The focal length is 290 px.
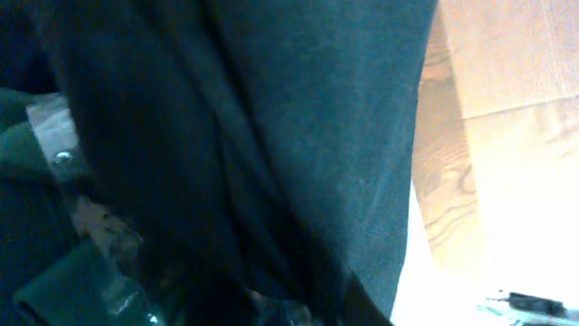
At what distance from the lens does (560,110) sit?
48.4cm

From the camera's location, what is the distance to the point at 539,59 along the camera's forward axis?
18.90 inches

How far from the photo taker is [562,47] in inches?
18.19
